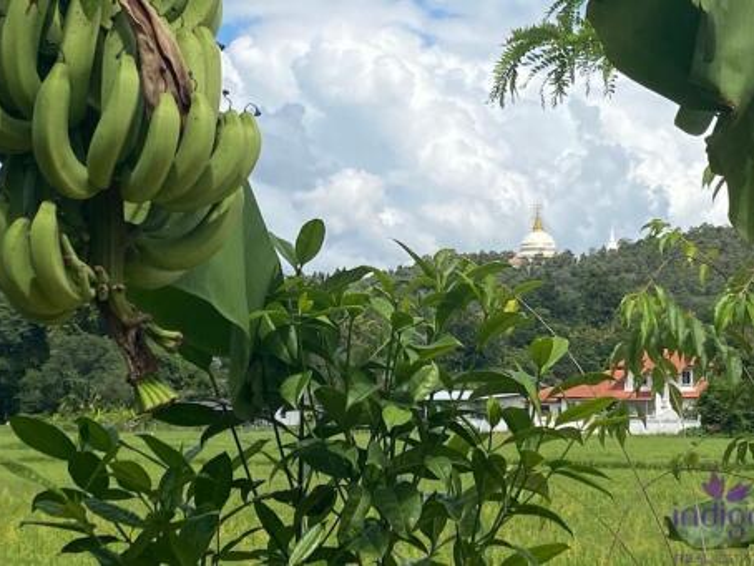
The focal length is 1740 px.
**Question:** Which of the banana leaf seen at (220, 291) and the green banana seen at (58, 136) is at the greater distance from the camera? Format: JSON
**Answer:** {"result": "banana leaf"}

**Question:** What depth does the camera see the banana bunch seen at (34, 249) at? Use feet. Format: JSON
**Answer:** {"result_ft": 7}

**Question:** The green banana seen at (58, 136) less wide than 0.3 ft? Format: JSON
**Answer:** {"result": true}

